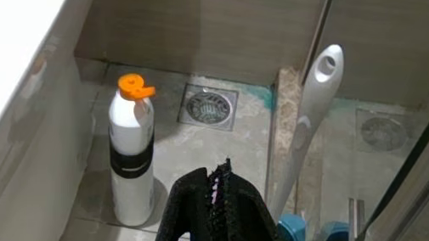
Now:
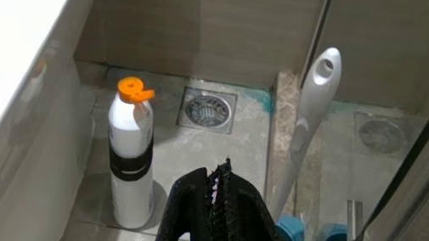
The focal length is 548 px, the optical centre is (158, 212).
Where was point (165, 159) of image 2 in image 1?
[165, 156]
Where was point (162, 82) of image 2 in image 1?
[163, 79]
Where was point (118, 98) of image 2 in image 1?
[119, 95]
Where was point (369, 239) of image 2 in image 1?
[371, 238]
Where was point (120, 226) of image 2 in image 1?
[120, 223]
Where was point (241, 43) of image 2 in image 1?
[242, 40]
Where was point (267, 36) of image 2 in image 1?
[268, 32]
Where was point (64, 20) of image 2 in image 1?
[64, 17]
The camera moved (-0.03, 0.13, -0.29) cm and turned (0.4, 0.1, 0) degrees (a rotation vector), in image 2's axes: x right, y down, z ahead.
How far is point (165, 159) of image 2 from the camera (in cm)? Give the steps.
Match in image 1: (165, 156)
Lens distortion: small
Without the rotation = (165, 156) rotated by (-0.4, -0.1, 0) degrees = (164, 160)
Parallax in x = 164 − 165 = -1 px, too small to triangulate
Estimated depth ≈ 88.5 cm
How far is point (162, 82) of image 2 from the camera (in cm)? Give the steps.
Match in image 1: (163, 79)
Lens distortion: small
Without the rotation = (163, 79) rotated by (-0.4, -0.1, 0) degrees = (162, 83)
Parallax in y = 83 − 82 = 1 px, too small to triangulate
Estimated depth ≈ 97.3 cm
